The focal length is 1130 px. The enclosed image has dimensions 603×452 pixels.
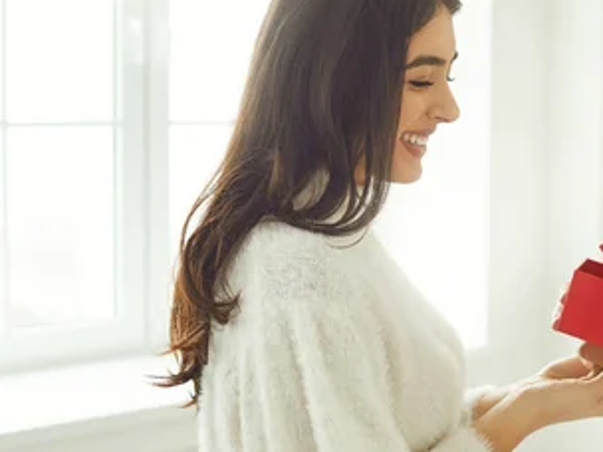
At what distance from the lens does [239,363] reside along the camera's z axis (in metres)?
1.40

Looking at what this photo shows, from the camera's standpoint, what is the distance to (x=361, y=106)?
1.43 m

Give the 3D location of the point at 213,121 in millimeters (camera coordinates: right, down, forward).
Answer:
(-236, -279, 3018)

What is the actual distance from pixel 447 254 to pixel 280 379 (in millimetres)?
1957

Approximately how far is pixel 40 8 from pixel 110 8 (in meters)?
0.18

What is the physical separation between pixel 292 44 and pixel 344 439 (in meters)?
0.49

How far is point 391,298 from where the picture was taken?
1.49 m

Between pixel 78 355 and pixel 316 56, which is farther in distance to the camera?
pixel 78 355

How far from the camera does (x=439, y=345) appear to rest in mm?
1551

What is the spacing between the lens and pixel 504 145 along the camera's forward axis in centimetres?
310

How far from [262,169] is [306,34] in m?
0.18

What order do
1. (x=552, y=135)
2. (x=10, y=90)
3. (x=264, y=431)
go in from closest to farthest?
1. (x=264, y=431)
2. (x=10, y=90)
3. (x=552, y=135)

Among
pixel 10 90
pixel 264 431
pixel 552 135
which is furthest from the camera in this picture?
pixel 552 135

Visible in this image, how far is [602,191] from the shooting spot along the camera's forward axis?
308cm

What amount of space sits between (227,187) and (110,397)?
1.19 metres

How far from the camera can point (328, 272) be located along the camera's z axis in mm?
1384

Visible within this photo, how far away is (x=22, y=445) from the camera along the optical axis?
7.47 ft

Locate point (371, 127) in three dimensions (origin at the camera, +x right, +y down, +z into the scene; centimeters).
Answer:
(9, -13, 143)

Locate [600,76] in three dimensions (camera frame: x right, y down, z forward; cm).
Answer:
(82, -41, 304)

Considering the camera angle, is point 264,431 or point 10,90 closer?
point 264,431

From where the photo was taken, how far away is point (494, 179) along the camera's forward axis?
3.09 m

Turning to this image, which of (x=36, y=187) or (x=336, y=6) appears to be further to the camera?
(x=36, y=187)

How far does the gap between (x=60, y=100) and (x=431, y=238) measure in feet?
3.80
